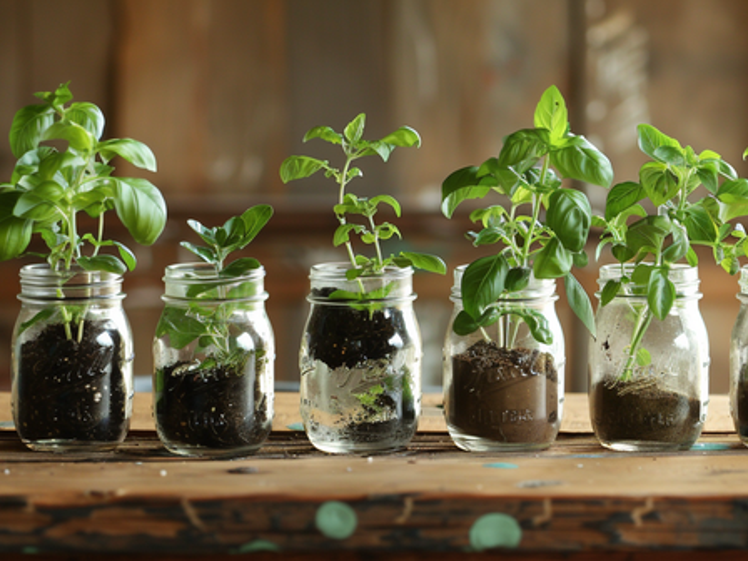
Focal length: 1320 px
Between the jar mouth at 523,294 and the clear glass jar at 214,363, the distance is 221mm.
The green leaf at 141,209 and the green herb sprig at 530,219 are 275mm apart.
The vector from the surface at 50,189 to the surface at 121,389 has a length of 159mm.
